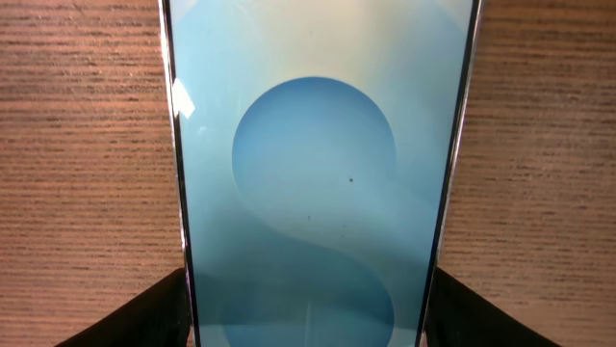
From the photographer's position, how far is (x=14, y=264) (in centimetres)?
9.7

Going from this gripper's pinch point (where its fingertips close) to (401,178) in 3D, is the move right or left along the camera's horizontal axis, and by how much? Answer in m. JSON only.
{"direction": "right", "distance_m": 0.026}

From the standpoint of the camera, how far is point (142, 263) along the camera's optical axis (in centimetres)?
9.7

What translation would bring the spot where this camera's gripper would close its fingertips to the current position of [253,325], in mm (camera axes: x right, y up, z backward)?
(-16, -13, -1)

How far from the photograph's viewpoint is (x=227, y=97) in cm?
7.7

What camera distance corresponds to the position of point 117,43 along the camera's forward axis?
0.078 m

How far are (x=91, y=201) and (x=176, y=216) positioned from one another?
0.025 m

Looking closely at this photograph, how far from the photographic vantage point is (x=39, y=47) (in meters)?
0.079

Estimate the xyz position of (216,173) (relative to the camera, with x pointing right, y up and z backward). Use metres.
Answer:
(-0.025, 0.000, -0.083)

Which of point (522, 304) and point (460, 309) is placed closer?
point (460, 309)

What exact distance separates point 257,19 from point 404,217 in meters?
0.062

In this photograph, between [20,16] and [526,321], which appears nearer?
[20,16]

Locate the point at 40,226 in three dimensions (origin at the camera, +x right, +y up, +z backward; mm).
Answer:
(-81, -16, -93)

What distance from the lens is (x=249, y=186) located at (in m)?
0.083

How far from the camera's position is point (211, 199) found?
8.5cm

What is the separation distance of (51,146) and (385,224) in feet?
0.313

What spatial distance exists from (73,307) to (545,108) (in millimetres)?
156

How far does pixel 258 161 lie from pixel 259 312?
0.157 feet

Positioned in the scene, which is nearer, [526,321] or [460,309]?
[460,309]

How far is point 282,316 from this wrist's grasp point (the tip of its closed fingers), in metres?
0.012

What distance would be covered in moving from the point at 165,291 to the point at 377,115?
6.8 cm

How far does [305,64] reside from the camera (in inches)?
2.93

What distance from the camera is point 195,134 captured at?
0.081 m

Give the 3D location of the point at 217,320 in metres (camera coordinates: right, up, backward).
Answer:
(-0.028, -0.045, -0.096)
